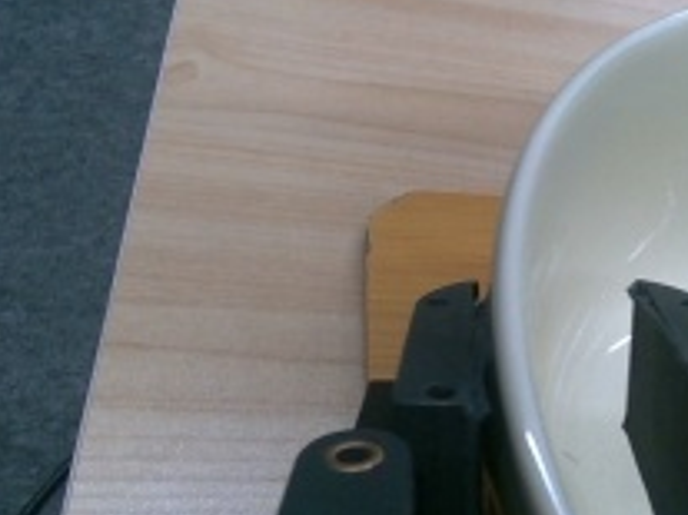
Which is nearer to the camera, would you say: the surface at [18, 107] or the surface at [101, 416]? The surface at [101, 416]
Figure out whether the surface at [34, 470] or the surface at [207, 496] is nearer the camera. The surface at [207, 496]
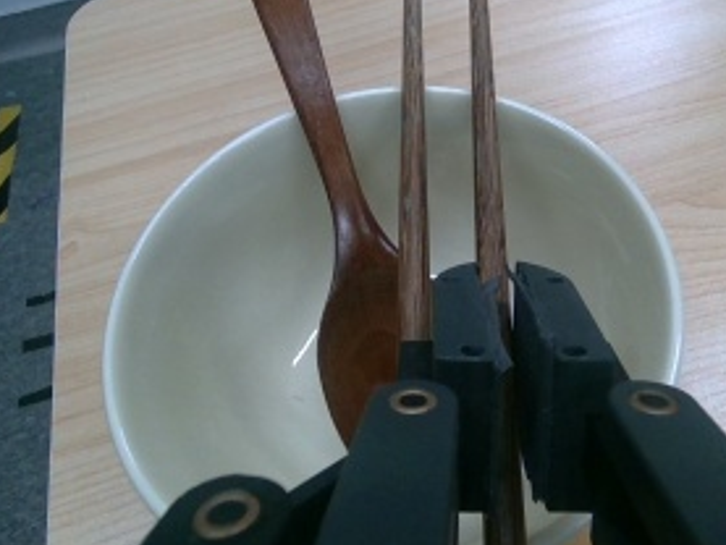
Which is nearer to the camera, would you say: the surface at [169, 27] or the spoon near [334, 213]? The spoon near [334, 213]
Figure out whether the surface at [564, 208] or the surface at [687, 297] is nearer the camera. The surface at [564, 208]
